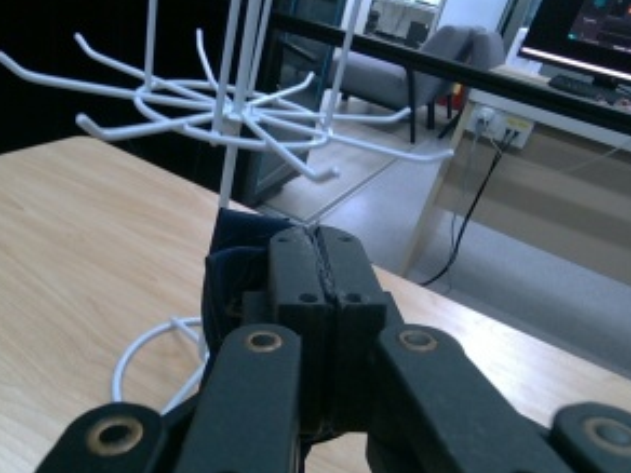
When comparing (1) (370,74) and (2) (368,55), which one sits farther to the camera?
(1) (370,74)

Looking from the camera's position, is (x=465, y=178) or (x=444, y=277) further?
(x=444, y=277)

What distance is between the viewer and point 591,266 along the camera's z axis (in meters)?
1.435

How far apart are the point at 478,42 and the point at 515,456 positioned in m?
3.234

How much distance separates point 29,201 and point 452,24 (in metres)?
2.938

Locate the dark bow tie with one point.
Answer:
[234,277]

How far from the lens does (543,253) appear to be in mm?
2183

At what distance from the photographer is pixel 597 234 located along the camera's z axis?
1.389 metres

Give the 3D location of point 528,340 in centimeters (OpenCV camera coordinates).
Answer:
(20.9, 10.3, 48.2)

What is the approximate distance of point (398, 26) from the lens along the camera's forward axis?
4071 mm

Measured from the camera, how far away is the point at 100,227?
1.525ft

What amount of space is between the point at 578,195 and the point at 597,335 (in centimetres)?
63.3

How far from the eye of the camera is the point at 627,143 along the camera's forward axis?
49.37 inches

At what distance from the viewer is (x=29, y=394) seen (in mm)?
290

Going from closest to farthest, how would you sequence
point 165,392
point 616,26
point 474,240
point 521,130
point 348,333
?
point 348,333 → point 165,392 → point 521,130 → point 616,26 → point 474,240

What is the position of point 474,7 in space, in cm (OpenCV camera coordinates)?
(117.6, -171.1, 363.7)

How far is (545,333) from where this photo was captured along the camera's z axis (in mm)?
1654

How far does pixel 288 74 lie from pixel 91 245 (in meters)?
1.282
